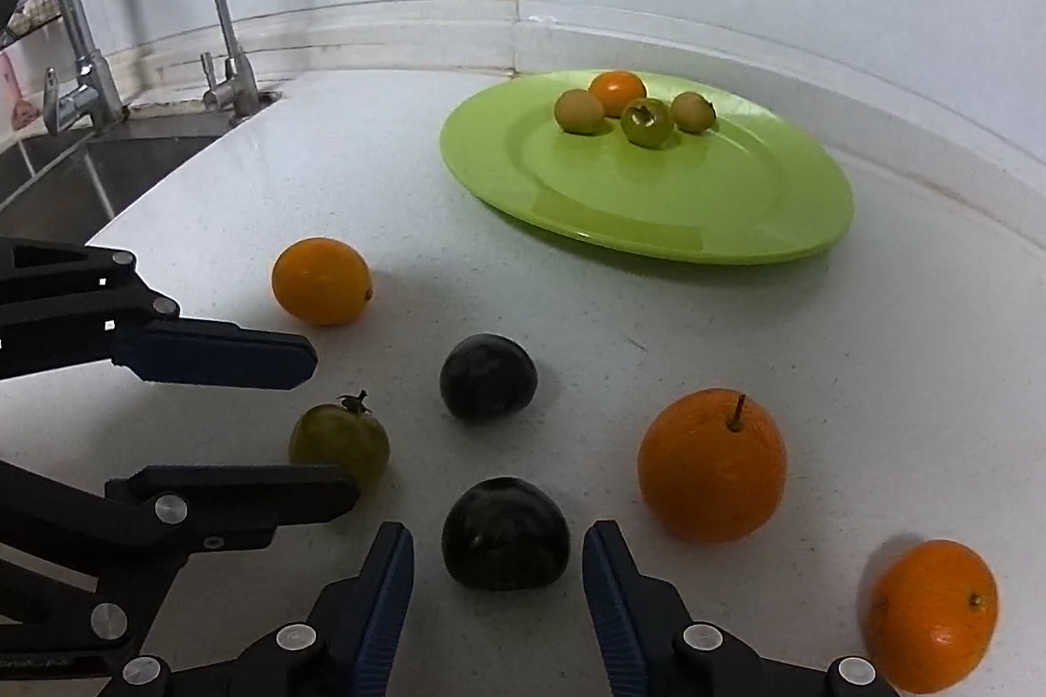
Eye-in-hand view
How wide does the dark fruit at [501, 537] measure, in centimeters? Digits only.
2.9
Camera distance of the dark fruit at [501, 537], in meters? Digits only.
0.117
